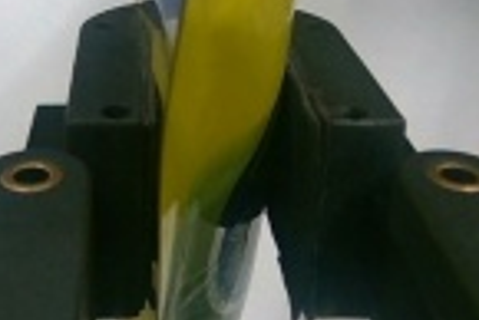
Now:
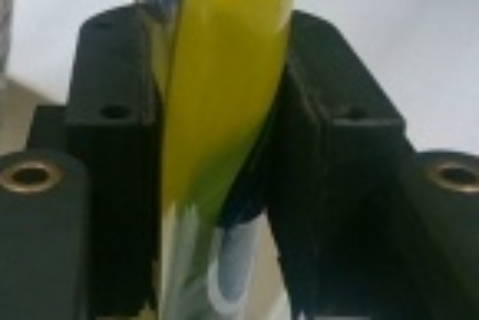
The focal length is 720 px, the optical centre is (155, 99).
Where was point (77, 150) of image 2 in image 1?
on the gripper
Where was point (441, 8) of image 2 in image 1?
hidden
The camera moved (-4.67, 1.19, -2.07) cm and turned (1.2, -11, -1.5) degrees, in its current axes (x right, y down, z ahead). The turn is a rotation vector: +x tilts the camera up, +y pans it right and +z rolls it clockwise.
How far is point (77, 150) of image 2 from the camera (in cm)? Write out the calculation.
Match in image 1: it moves with the camera, so can't triangulate
Estimated depth ≈ 8.3 cm
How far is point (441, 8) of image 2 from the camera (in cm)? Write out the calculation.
Match in image 1: hidden, so can't triangulate
Estimated depth ≈ 40.9 cm
